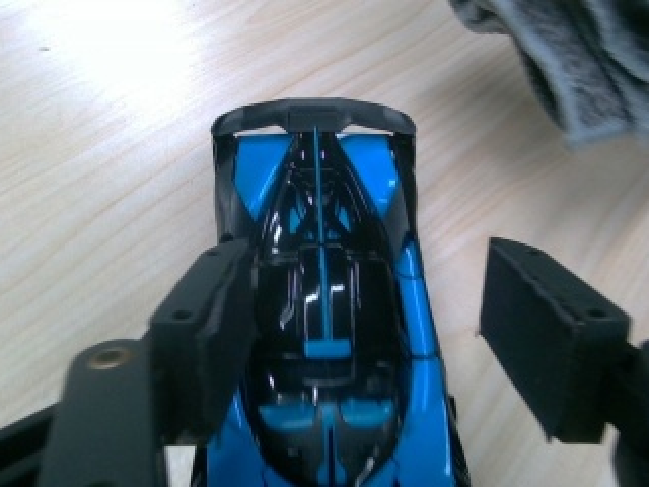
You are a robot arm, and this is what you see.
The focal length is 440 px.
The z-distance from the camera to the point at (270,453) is 10.7 cm.
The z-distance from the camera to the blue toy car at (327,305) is 11.8 cm.
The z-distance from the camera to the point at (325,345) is 11.4 cm.
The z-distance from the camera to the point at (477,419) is 13.7 cm.
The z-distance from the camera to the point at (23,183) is 17.0 cm.
